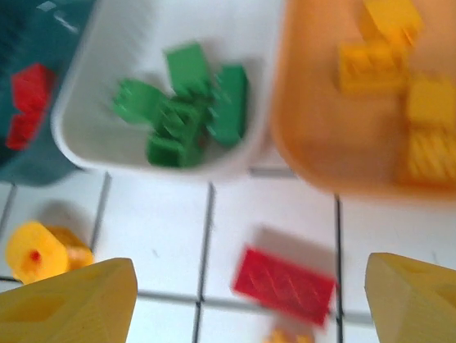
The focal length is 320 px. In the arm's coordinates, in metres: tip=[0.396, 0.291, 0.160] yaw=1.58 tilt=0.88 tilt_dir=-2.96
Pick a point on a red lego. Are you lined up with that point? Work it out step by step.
Red lego: at (285, 286)
Where the gripper would land if it went straight down: (291, 283)
Offset right in the picture ≈ -0.004 m
Offset up in the picture ≈ -0.002 m
Picture right, in the arm's axes = (cos(yaw), sin(yaw)) = (cos(1.58), sin(1.58)) = (-0.009, 1.000)
Picture up, in the arm's axes = (-sin(yaw), cos(yaw)) = (-1.000, -0.009)
Move = offset right * picture right + offset up * picture up = -0.004 * (-0.009, 1.000) + (-0.002) * (-1.000, -0.009) = (0.002, -0.004) m
Target = tip + move = (0.396, 0.291) + (0.002, -0.004) = (0.398, 0.287) m
Length of the move = sqrt(0.002^2 + (-0.004)^2) = 0.004 m
Lined up (within 0.02 m)? 0.004 < 0.02, so yes
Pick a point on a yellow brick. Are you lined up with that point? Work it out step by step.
Yellow brick: at (390, 17)
Where the gripper would land if it went straight down: (291, 283)
Offset right in the picture ≈ 0.092 m
Offset up in the picture ≈ 0.185 m
Picture right, in the arm's axes = (cos(yaw), sin(yaw)) = (cos(1.58), sin(1.58)) = (-0.009, 1.000)
Picture up, in the arm's axes = (-sin(yaw), cos(yaw)) = (-1.000, -0.009)
Move = offset right * picture right + offset up * picture up = 0.092 * (-0.009, 1.000) + 0.185 * (-1.000, -0.009) = (-0.186, 0.090) m
Target = tip + move = (0.396, 0.291) + (-0.186, 0.090) = (0.210, 0.381) m
Length of the move = sqrt((-0.186)^2 + 0.090^2) = 0.207 m
Lined up (within 0.02 m)? 0.207 >= 0.02, so no
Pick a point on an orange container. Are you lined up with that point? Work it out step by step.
Orange container: at (341, 142)
Where the gripper would land if it went straight down: (291, 283)
Offset right in the picture ≈ 0.046 m
Offset up in the picture ≈ 0.102 m
Picture right, in the arm's axes = (cos(yaw), sin(yaw)) = (cos(1.58), sin(1.58)) = (-0.009, 1.000)
Picture up, in the arm's axes = (-sin(yaw), cos(yaw)) = (-1.000, -0.009)
Move = offset right * picture right + offset up * picture up = 0.046 * (-0.009, 1.000) + 0.102 * (-1.000, -0.009) = (-0.102, 0.045) m
Target = tip + move = (0.396, 0.291) + (-0.102, 0.045) = (0.294, 0.336) m
Length of the move = sqrt((-0.102)^2 + 0.045^2) = 0.111 m
Lined up (within 0.02 m)? 0.111 >= 0.02, so no
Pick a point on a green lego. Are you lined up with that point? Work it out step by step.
Green lego: at (187, 61)
Where the gripper would land if it went straight down: (291, 283)
Offset right in the picture ≈ -0.071 m
Offset up in the picture ≈ 0.175 m
Picture right, in the arm's axes = (cos(yaw), sin(yaw)) = (cos(1.58), sin(1.58)) = (-0.009, 1.000)
Picture up, in the arm's axes = (-sin(yaw), cos(yaw)) = (-1.000, -0.009)
Move = offset right * picture right + offset up * picture up = -0.071 * (-0.009, 1.000) + 0.175 * (-1.000, -0.009) = (-0.174, -0.073) m
Target = tip + move = (0.396, 0.291) + (-0.174, -0.073) = (0.222, 0.218) m
Length of the move = sqrt((-0.174)^2 + (-0.073)^2) = 0.189 m
Lined up (within 0.02 m)? 0.189 >= 0.02, so no
